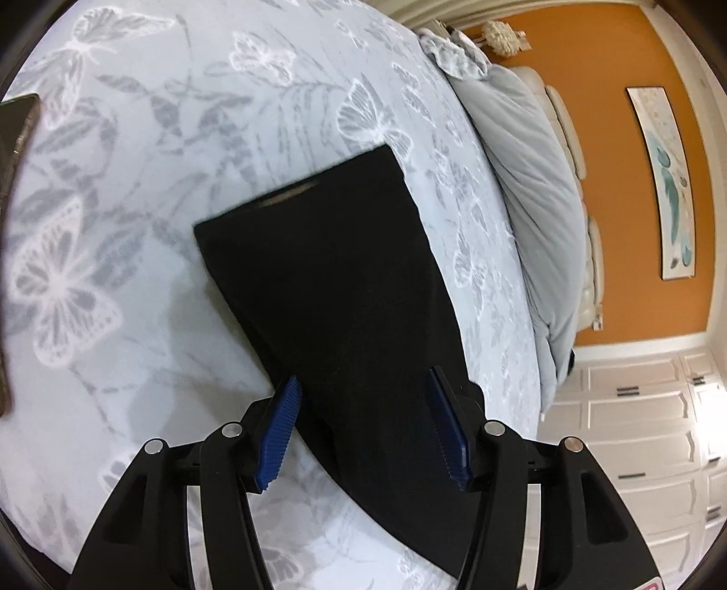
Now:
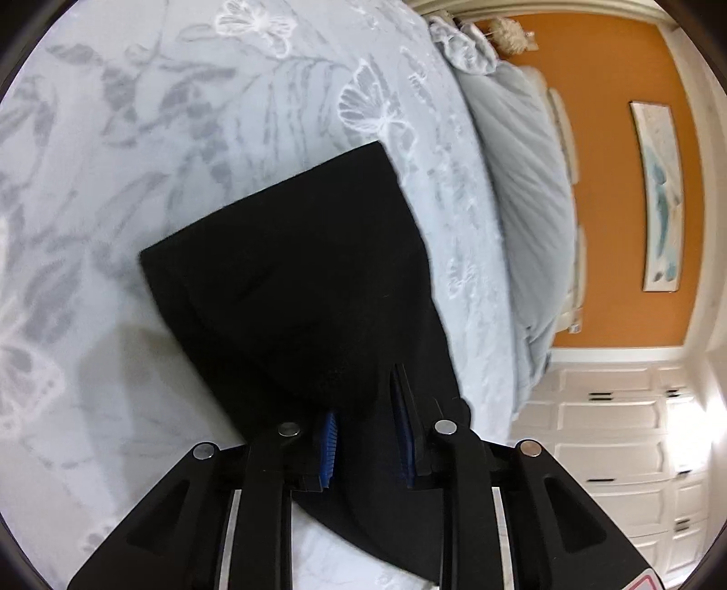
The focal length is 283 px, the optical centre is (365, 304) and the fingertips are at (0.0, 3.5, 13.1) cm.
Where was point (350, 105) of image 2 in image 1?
[347, 119]
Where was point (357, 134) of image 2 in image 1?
[355, 143]
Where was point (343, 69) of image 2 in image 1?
[339, 89]
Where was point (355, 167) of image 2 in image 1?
[364, 167]
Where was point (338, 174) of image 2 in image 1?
[349, 173]
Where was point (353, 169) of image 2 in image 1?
[362, 169]
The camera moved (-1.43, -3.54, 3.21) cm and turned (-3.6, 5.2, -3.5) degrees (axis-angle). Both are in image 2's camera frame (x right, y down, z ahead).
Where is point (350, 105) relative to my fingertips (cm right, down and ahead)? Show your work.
Same point in image 1: (347, 119)
Lens distortion: too large to triangulate
Depth by eye ≈ 19.2 cm
Right of the camera ≈ -1.2 cm
Down from the camera ≈ -16.6 cm
From the fingertips = (right, down, depth) − fingertips = (-1.2, -16.6, 19.2) − (0.0, 3.5, 13.1) = (-1.2, -20.1, 6.1) cm
Between the fingers? no
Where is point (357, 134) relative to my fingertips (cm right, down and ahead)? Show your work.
Same point in image 1: (355, 143)
Lens distortion: too large to triangulate
Depth by eye ≈ 20.0 cm
Right of the camera ≈ -0.6 cm
Down from the camera ≈ -13.9 cm
From the fingertips = (right, down, depth) − fingertips = (-0.6, -13.9, 20.0) − (0.0, 3.5, 13.1) = (-0.6, -17.4, 6.9) cm
Between the fingers? no
